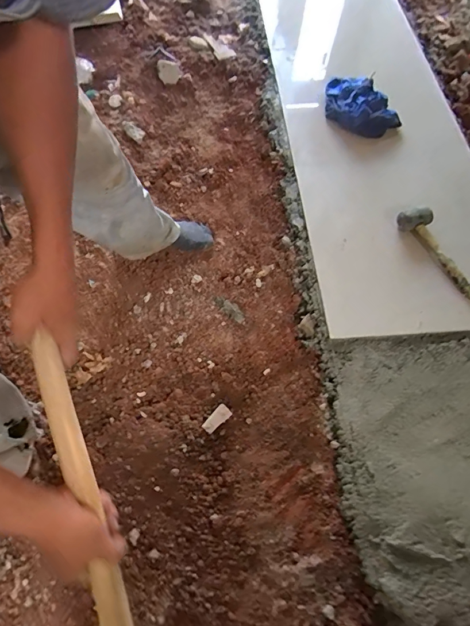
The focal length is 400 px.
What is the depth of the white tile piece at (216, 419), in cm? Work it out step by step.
Edges: (228, 407), (205, 431)
Physical size ~ 7.6 cm
Apparent size = sqrt((228 - 205)**2 + (431 - 407)**2) = 33 px
Depth = focal length * physical size / apparent size = 400 * 7.6 / 33 = 92.1 cm
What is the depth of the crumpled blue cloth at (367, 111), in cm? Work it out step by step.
Edges: (325, 115), (398, 115)
Physical size ~ 24.7 cm
Apparent size = 398 - 325 = 73 px
Depth = focal length * physical size / apparent size = 400 * 24.7 / 73 = 135.3 cm
